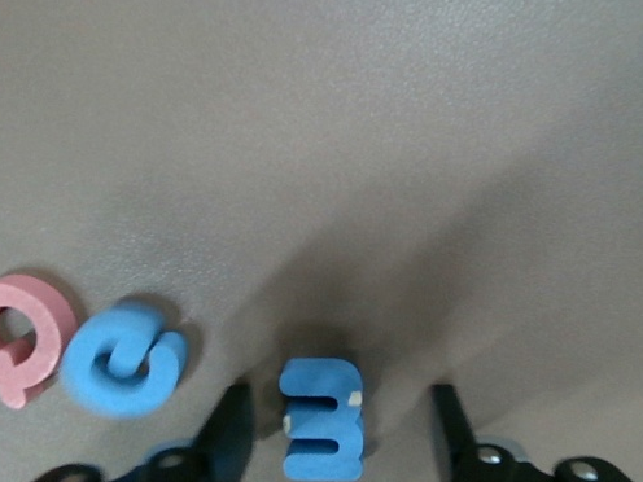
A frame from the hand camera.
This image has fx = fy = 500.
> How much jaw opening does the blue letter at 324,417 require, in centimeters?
2.4 centimeters
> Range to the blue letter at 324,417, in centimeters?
14.8 centimeters
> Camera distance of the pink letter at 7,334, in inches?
5.9 inches
